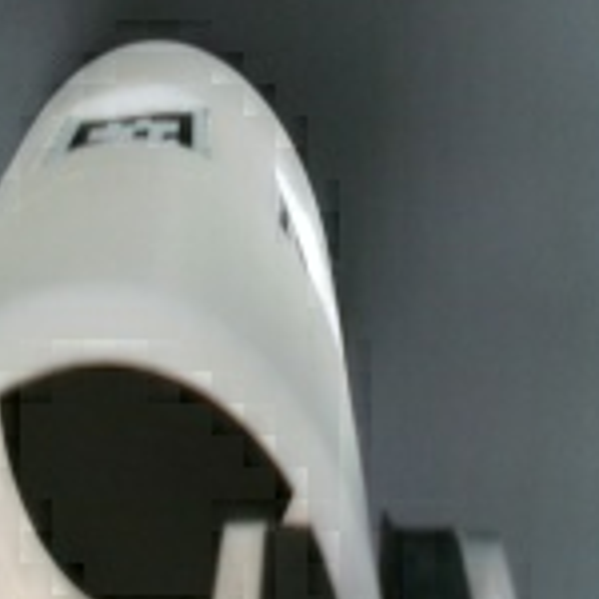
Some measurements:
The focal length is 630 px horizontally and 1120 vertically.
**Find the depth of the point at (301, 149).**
~161 mm

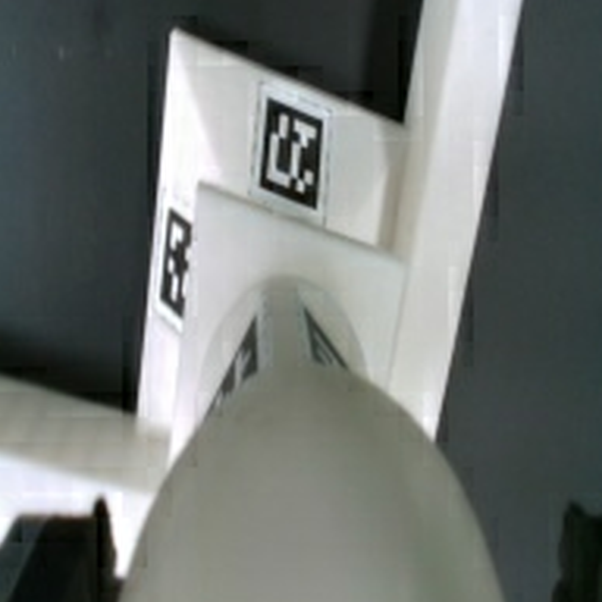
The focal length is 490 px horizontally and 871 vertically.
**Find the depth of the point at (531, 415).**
~220 mm

